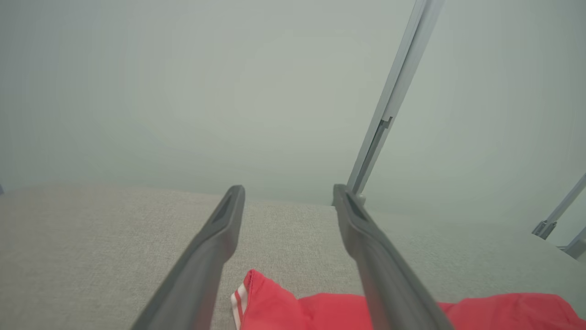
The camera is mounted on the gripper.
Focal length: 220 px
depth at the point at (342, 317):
20 cm
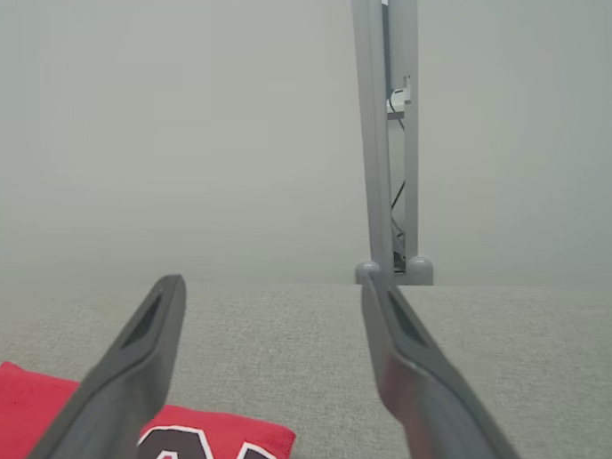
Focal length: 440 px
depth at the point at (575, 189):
60 cm
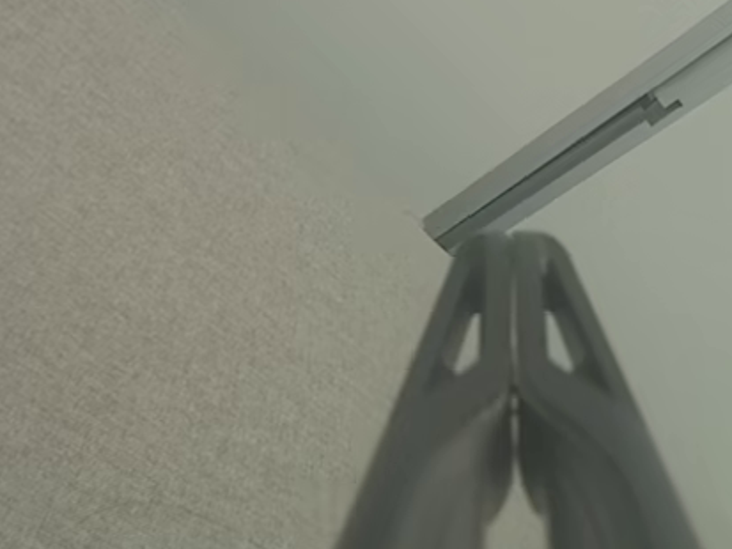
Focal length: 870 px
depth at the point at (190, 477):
26 cm
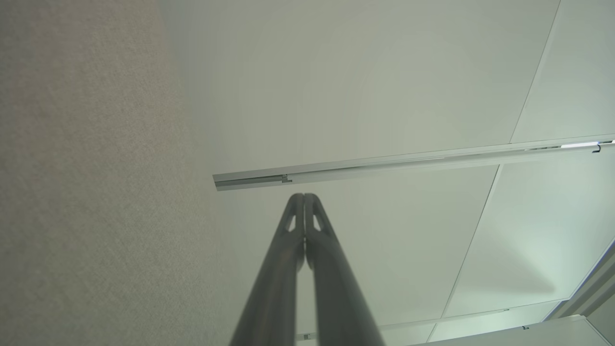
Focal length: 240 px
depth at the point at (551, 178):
82 cm
